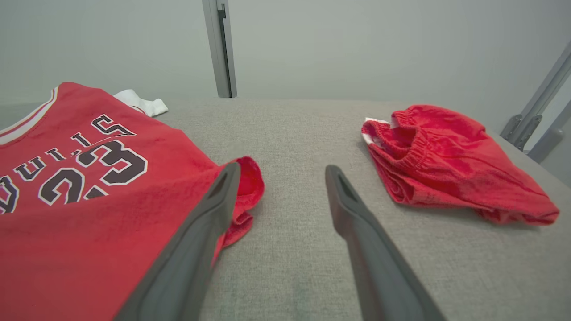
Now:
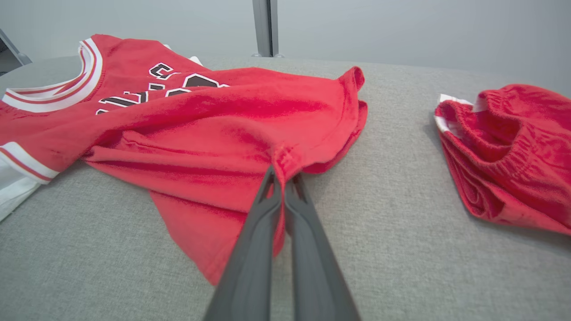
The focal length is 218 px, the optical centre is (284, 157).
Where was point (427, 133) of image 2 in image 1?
[359, 148]
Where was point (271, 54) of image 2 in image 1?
[230, 97]
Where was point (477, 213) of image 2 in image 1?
[400, 200]
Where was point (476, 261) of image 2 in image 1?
[404, 236]
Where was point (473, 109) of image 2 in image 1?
[390, 126]
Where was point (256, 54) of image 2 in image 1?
[216, 96]
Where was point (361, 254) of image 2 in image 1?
[314, 243]
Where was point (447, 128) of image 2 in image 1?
[372, 141]
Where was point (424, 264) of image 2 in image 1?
hidden
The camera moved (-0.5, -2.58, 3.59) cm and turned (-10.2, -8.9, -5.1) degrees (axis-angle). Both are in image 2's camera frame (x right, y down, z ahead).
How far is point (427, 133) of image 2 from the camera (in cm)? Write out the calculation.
Same point in image 1: (359, 148)
Lens distortion: small
Corrected for the turn = (359, 148) rotated by (10.2, 8.9, 5.1) degrees = (404, 115)
Parallax in x = 404 - 427 = -23 px
Pixels from centre = 404 - 284 = 120 px
Depth = (focal length · move right - pixels from centre · move ahead) / parallax = (218 · (-0.5) - 120 · 3.59) / (-23) = (-109 - 430.8) / (-23) = -539.8 / (-23) = 23.5 cm
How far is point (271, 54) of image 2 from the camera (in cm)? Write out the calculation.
Same point in image 1: (230, 97)
Lens distortion: small
Corrected for the turn = (230, 97) rotated by (10.2, 8.9, 5.1) degrees = (270, 51)
Parallax in y = 51 - 54 = -3 px, too small to triangulate
Depth ≈ 66.6 cm
